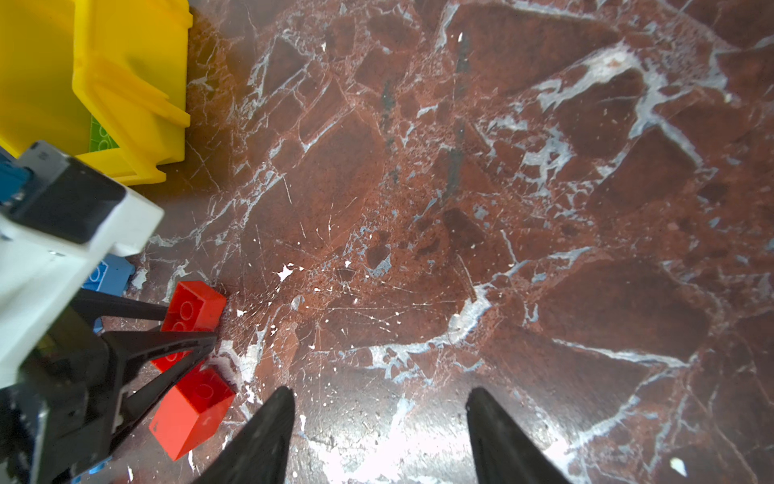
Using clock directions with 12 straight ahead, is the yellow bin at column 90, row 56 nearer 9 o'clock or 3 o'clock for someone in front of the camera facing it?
3 o'clock
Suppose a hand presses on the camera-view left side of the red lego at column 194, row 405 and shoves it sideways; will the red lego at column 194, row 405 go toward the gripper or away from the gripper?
Toward the gripper
